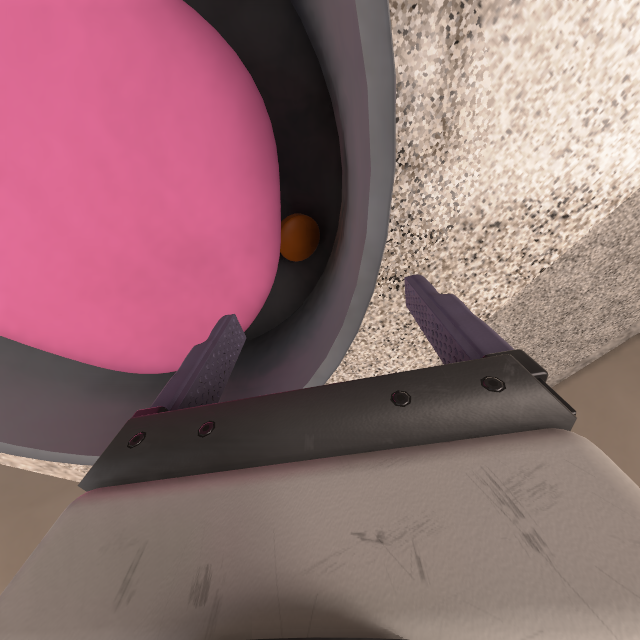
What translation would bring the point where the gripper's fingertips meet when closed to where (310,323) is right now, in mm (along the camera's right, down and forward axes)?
(-12, 11, 169)

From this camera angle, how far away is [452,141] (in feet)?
1.014

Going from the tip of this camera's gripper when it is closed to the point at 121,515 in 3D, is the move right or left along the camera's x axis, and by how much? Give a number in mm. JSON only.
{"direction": "left", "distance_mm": 40}

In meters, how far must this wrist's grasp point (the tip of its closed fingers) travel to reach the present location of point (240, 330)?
0.053

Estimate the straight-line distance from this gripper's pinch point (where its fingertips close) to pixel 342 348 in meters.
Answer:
0.063

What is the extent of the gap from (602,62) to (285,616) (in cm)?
52.0

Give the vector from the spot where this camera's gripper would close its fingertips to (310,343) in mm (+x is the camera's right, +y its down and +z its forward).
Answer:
(-11, 34, 128)

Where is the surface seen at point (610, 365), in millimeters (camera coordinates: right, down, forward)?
(1669, 261, 1382)

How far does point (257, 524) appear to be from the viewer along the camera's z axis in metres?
0.042

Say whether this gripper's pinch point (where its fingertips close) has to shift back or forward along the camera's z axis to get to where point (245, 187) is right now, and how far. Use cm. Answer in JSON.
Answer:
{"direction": "forward", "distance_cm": 5.8}

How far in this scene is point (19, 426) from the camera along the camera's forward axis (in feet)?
0.976

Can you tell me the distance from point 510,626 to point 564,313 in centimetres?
178.7

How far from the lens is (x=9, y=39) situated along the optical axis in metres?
0.160

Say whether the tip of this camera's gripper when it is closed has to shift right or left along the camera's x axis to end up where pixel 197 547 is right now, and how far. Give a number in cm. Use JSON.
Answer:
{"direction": "left", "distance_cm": 2.1}

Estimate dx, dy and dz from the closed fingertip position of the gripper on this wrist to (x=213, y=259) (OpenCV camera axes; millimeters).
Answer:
(-98, -49, 69)

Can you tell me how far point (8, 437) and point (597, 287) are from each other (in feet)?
6.556

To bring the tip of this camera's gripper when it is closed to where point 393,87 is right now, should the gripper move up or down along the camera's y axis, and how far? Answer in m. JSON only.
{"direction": "up", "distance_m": 0.106}

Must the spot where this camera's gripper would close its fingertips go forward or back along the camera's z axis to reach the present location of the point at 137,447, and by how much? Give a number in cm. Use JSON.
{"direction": "back", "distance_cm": 8.9}

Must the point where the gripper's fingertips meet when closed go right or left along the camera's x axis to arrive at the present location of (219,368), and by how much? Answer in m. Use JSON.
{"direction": "left", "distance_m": 0.051}

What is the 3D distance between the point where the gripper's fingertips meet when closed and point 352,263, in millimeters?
70
